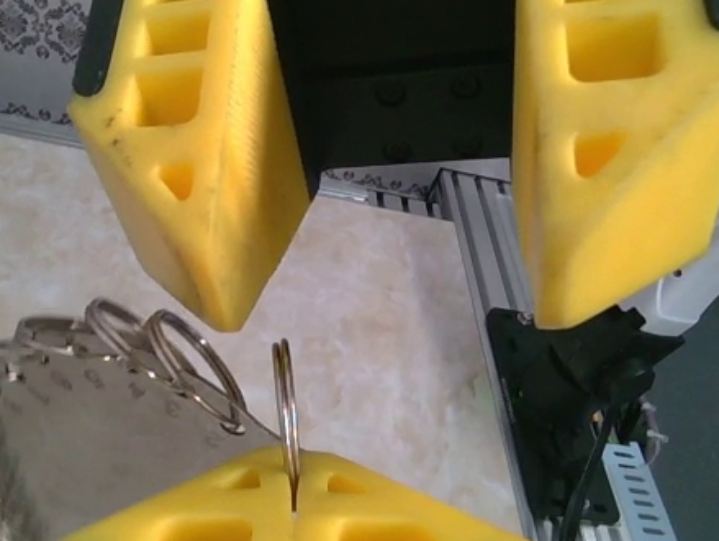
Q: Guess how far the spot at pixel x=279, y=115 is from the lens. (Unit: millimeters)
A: 114 mm.
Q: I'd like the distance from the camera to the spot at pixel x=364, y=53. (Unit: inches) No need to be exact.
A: 5 in.
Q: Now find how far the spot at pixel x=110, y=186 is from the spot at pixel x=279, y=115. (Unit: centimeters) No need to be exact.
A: 4 cm.
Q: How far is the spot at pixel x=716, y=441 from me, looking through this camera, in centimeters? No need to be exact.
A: 61 cm.
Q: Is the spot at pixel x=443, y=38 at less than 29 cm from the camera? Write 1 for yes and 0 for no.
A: 1
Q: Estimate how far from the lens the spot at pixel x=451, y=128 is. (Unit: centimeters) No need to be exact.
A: 15 cm.
